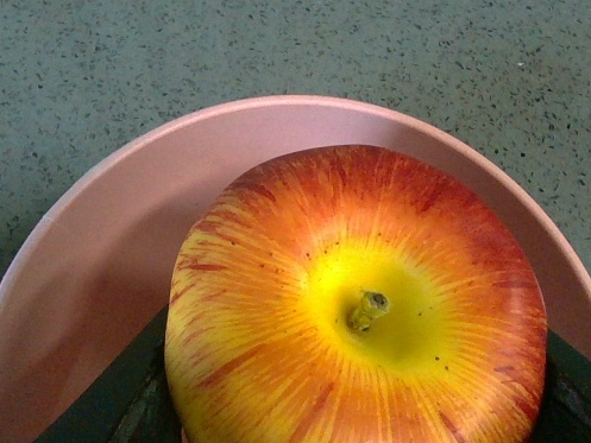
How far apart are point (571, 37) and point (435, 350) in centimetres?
21.9

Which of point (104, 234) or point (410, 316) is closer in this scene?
point (410, 316)

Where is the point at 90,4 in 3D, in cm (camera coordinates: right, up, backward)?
(-9.1, 9.7, -20.5)

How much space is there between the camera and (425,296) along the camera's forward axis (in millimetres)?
76

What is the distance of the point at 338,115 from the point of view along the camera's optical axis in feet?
0.40

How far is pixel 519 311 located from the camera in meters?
0.07

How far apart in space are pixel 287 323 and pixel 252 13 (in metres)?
0.18

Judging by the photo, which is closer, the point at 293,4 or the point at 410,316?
the point at 410,316

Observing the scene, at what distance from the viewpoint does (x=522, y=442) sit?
0.237ft

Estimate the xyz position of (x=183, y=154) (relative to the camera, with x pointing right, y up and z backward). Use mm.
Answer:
(-28, 17, -120)

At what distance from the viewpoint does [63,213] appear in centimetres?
10.3

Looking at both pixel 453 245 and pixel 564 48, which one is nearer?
pixel 453 245

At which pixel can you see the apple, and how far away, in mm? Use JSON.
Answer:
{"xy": [354, 318], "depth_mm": 75}

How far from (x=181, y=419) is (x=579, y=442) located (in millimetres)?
60

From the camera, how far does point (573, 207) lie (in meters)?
0.19

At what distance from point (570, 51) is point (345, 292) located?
0.21 m

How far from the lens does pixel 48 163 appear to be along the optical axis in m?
0.17

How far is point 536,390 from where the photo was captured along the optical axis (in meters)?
0.07
